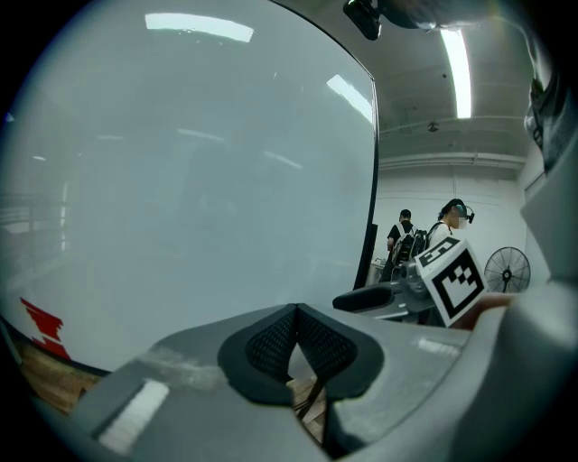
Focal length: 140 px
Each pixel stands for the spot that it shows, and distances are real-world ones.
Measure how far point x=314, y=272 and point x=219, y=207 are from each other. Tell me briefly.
Best guess: 18.7 cm.
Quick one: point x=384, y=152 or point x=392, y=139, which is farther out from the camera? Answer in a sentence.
That's point x=384, y=152.
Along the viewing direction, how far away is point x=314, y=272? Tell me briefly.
Approximately 23.9 cm.
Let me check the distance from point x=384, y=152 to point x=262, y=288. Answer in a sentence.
I'd say 382.3 cm.
